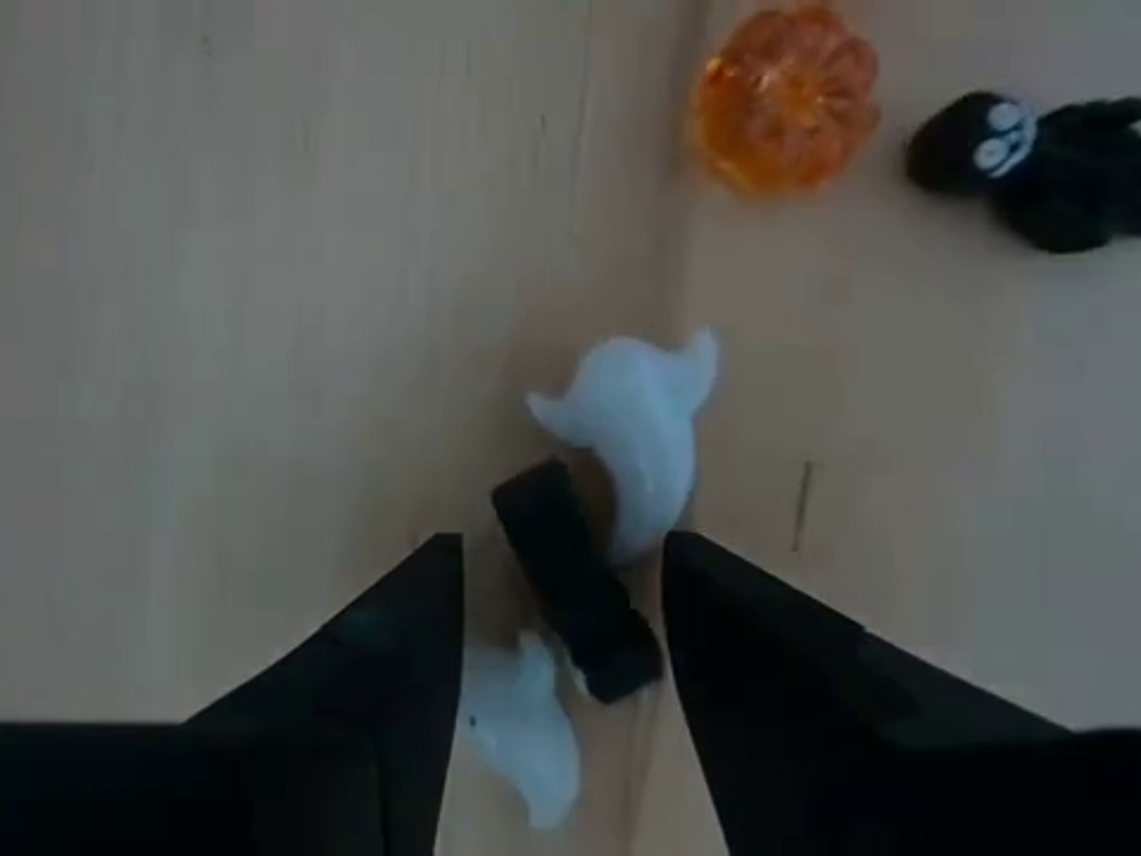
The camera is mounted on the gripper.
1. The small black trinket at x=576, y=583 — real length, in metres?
It comes to about 0.034 metres.
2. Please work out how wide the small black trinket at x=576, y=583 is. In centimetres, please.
Something like 1.1 centimetres.
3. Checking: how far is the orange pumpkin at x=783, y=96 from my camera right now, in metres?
The depth is 0.101 metres.
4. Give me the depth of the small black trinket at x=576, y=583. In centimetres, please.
The small black trinket at x=576, y=583 sits about 10.4 centimetres away.
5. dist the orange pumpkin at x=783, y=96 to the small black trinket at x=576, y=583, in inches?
2.7 inches or so.
